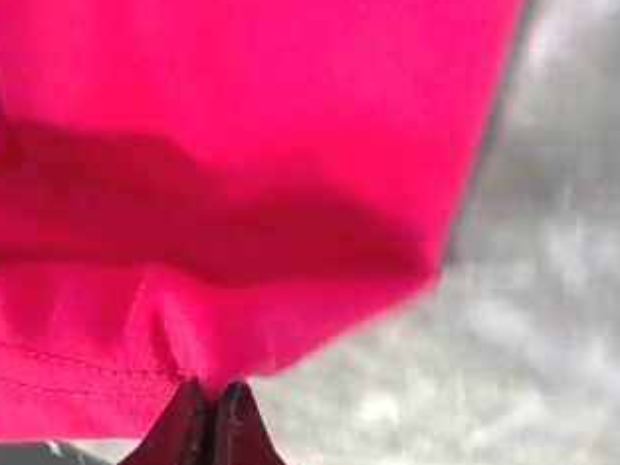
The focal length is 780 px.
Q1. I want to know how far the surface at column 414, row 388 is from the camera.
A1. 0.221 m

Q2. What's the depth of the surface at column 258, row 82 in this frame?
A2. 0.162 m

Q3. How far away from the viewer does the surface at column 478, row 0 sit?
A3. 0.140 m

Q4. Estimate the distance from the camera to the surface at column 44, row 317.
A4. 0.156 m

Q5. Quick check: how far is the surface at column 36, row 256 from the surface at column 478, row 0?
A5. 0.108 m

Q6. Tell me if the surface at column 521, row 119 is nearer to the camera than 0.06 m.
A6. No

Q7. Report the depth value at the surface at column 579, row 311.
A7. 0.183 m

